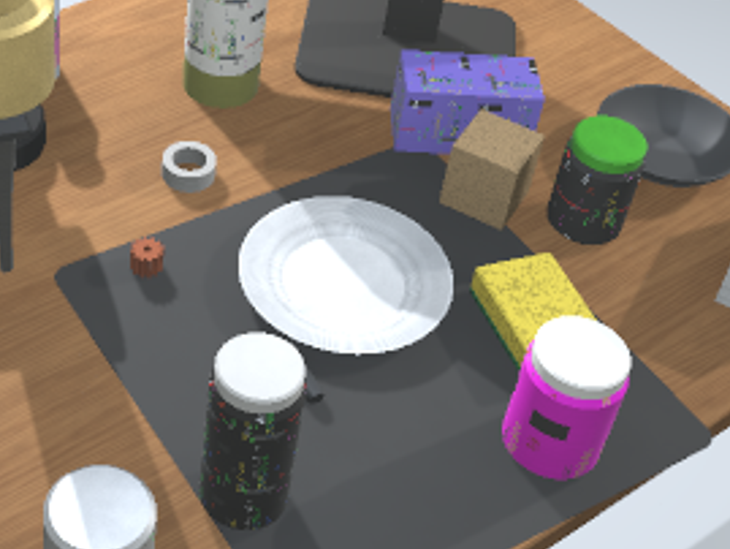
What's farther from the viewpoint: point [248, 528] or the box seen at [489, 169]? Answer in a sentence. For point [248, 528] versus the box seen at [489, 169], the deeper object is the box seen at [489, 169].
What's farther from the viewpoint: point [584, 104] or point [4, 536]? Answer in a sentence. For point [584, 104] versus point [4, 536], the deeper object is point [584, 104].
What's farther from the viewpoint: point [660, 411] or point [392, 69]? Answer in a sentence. For point [660, 411] versus point [392, 69], the deeper object is point [392, 69].
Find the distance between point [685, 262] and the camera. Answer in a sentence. The scene depth at point [685, 262] is 1.34 m.
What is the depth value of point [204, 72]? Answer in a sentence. Relative to the camera, point [204, 72] sits at a depth of 1.37 m.
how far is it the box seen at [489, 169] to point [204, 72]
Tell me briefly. Straight-line distance, the box seen at [489, 169] to point [204, 72]: 0.29 m.
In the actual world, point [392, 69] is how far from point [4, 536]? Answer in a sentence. The actual distance between point [392, 69] and point [4, 536] is close to 0.65 m.
